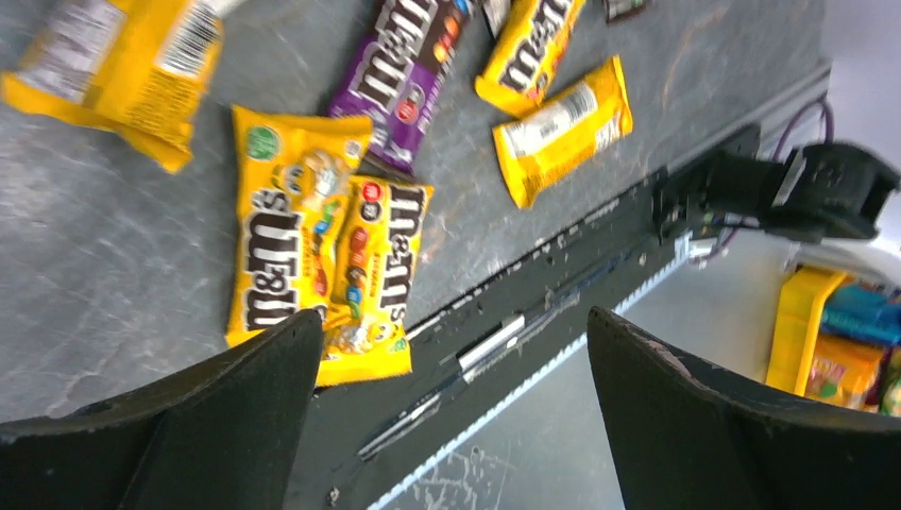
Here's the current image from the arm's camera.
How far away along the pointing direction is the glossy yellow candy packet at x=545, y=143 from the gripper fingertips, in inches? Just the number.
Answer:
7.1
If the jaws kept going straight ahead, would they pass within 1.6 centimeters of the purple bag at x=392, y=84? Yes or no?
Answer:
No
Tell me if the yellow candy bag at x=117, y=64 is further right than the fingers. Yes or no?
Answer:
No
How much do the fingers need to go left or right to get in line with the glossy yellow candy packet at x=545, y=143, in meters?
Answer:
right by 0.064
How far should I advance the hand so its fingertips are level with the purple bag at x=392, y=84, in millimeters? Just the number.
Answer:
142
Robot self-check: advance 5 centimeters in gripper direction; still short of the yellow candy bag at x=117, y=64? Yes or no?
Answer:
Yes
